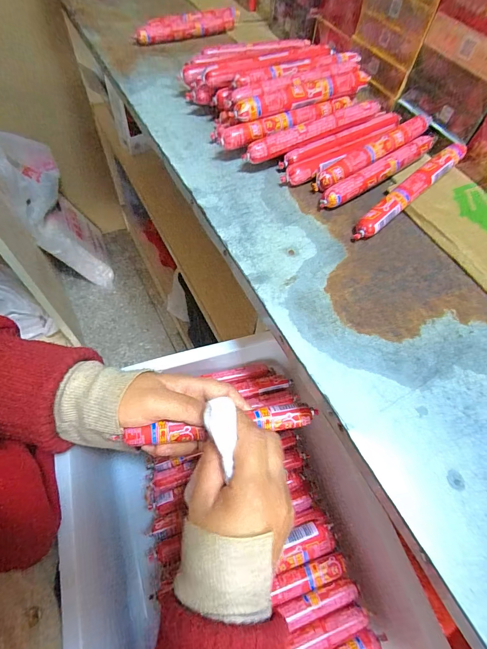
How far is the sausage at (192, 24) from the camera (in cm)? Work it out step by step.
Edge pixels: (134, 35), (237, 19)
Physical size ≈ 15.5 cm
Apparent size = √((237 - 134)² + (35 - 19)²) = 104 px
Focal length ≈ 330 px
Distance from the camera = focal length × physical size / apparent size = 330 × 15.5 / 104 = 49.2 cm
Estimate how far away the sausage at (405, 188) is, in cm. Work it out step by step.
Edge pixels: (352, 239), (461, 144)
Physical size ≈ 13.7 cm
Apparent size = √((461 - 352)² + (239 - 144)²) = 145 px
Distance from the camera = focal length × physical size / apparent size = 330 × 13.7 / 145 = 31.2 cm
